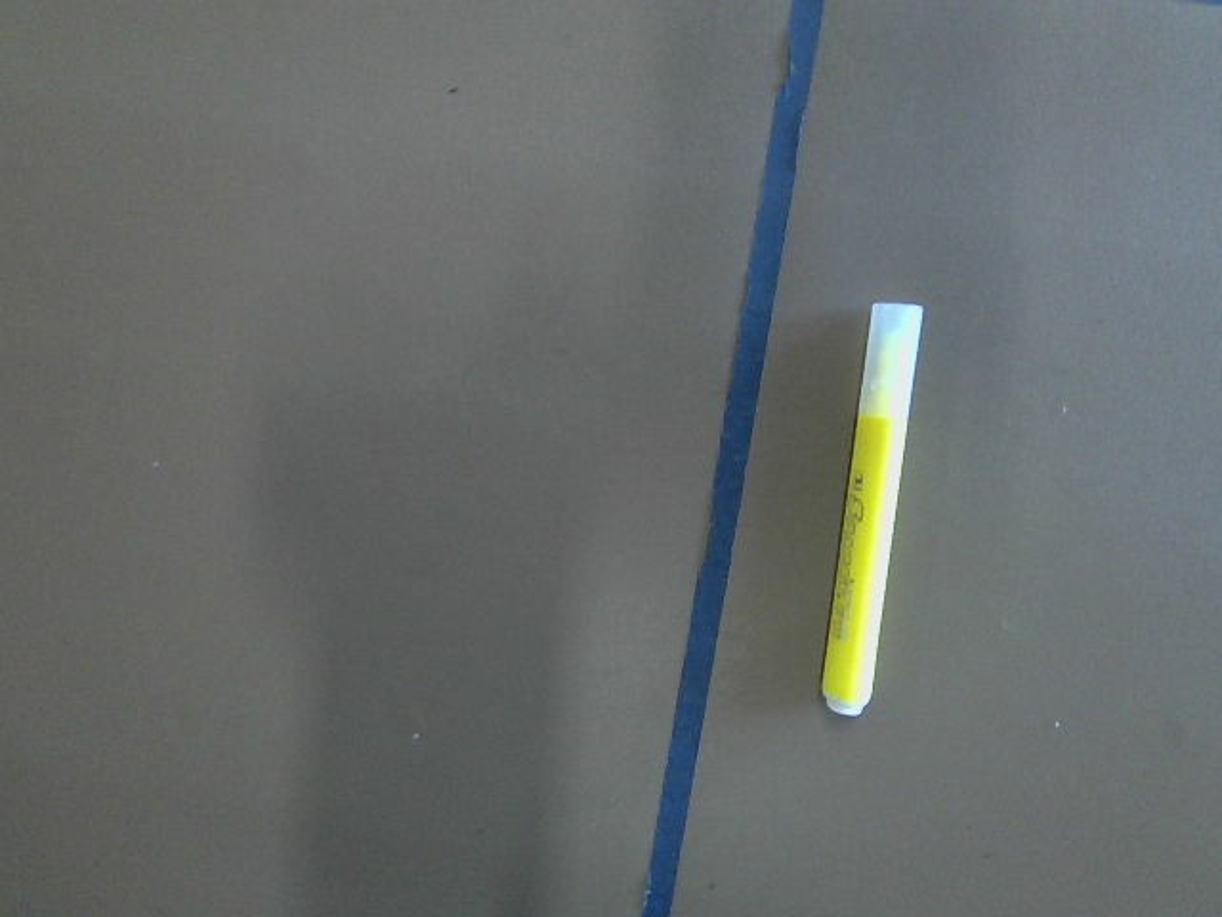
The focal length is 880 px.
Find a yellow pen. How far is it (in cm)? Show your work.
Position in the image: (892, 339)
Edge pixels: (842, 712), (897, 304)
Span in pixels = √((897 - 842)² + (712 - 304)²) = 412 px
Physical span ≈ 13.2 cm
Distance from the camera = focal length × physical span / span in pixels = 880 × 13.2 / 412 = 28.2 cm
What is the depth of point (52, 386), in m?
0.309
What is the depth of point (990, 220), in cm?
28.2
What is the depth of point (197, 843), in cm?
32.1
